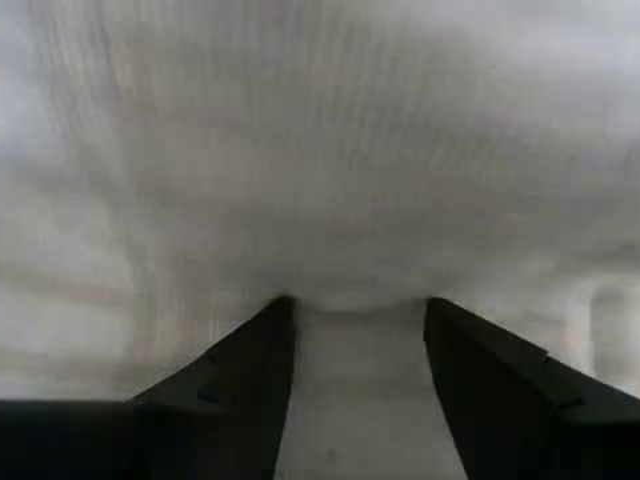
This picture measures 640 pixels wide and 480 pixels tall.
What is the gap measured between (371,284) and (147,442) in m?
0.08

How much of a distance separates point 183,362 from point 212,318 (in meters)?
0.01

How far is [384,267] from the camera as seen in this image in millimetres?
111

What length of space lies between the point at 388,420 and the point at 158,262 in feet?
0.23

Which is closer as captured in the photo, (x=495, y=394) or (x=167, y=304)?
(x=495, y=394)

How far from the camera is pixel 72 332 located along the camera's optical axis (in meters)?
0.10

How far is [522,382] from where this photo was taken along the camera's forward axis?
0.06 metres

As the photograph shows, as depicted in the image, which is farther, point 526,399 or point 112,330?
point 112,330

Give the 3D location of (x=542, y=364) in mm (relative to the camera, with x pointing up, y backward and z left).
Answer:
(-20, -70, -36)

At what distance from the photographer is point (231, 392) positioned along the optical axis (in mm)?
60

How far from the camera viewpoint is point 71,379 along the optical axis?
4.06 inches

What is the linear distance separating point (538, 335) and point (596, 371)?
1.9 cm

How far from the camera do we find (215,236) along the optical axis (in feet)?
0.34

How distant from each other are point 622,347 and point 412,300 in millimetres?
63

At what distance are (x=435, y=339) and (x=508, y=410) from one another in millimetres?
31

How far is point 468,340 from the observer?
0.264 ft

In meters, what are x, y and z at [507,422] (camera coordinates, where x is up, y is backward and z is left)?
(-0.028, -0.067, -0.029)

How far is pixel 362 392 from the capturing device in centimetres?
10.9

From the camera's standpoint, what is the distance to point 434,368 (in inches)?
3.86

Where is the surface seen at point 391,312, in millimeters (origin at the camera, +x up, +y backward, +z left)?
(-20, -119, -19)

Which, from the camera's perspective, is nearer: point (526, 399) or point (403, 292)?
point (526, 399)
